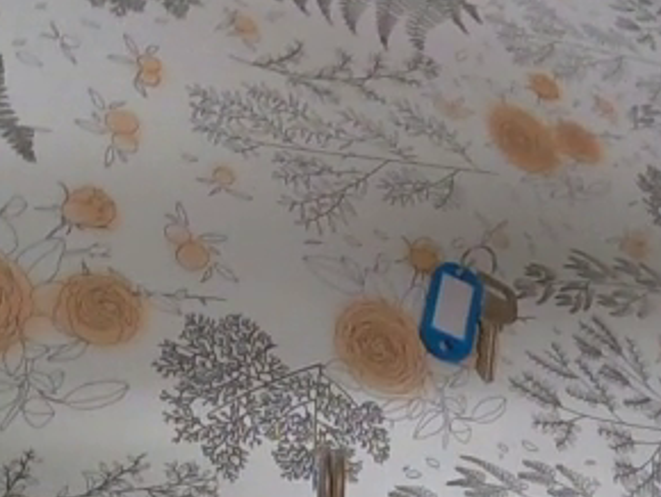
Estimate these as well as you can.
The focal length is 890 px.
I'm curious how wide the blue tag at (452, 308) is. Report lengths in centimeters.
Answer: roughly 2.4 centimeters
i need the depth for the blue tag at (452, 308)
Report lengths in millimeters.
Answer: 356 millimeters.
